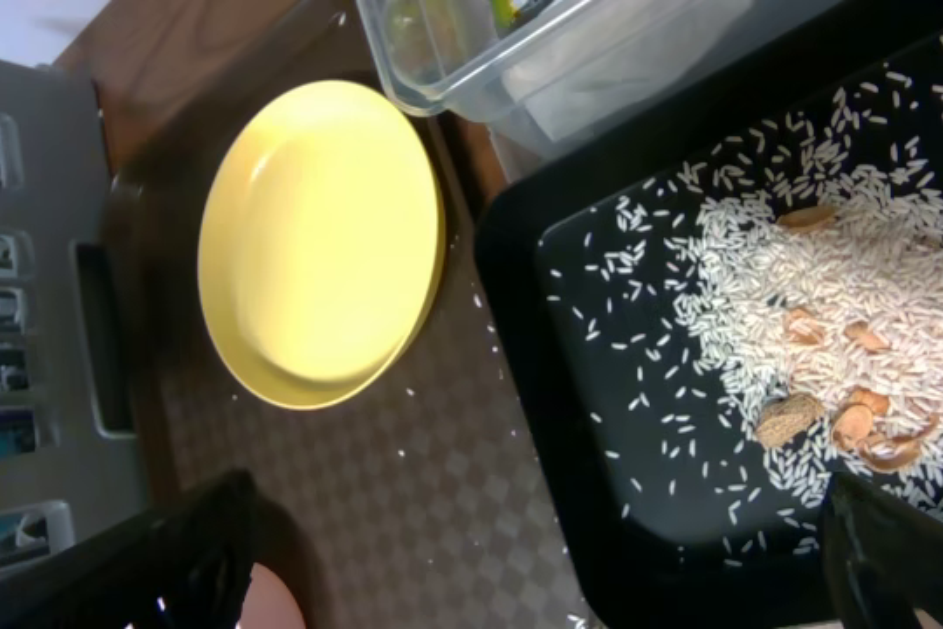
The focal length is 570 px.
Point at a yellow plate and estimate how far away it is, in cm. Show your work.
Position in the image: (322, 235)
Edge pixels: (320, 82), (320, 406)
Span in pixels = 406 − 82 = 324 px
Real span ≈ 18.2 cm
Depth = focal length × real span / span in pixels = 570 × 18.2 / 324 = 32.0 cm
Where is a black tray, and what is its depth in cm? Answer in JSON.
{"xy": [660, 582], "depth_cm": 23.8}
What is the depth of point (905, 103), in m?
0.206
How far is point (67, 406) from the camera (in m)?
0.369
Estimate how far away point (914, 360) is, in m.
0.200
